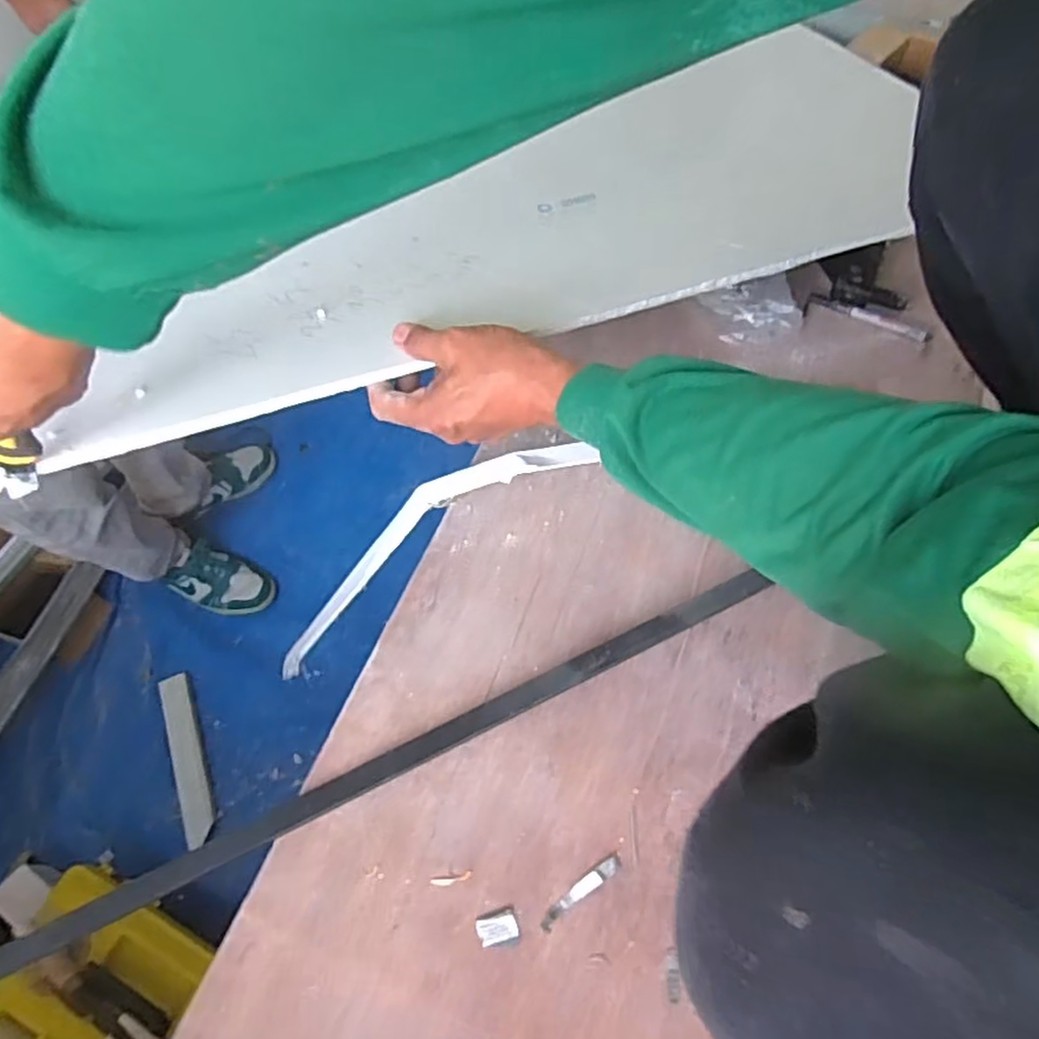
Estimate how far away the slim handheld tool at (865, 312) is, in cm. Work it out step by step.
Edge pixels: (811, 294), (932, 336)
Actual size across the line of sight ≈ 14.2 cm
Apparent size = √((932 - 811)² + (336 - 294)²) = 128 px
Focal length ≈ 700 px
Distance from the camera = focal length × actual size / apparent size = 700 × 14.2 / 128 = 77.7 cm
